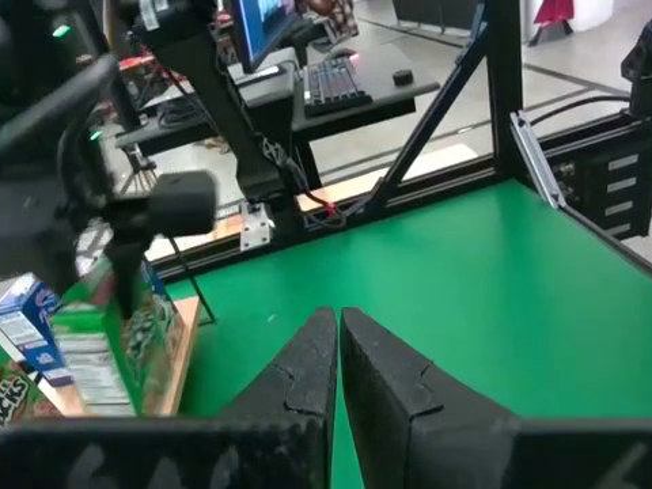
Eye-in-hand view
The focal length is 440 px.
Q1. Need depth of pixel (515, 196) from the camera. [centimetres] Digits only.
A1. 67.0

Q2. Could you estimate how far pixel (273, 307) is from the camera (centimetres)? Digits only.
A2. 59.0

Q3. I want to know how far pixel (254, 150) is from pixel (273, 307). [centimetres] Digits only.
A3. 21.2

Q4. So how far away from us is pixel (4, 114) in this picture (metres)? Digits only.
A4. 0.205

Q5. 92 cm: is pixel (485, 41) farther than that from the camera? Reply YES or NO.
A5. NO

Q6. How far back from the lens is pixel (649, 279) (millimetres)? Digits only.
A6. 481

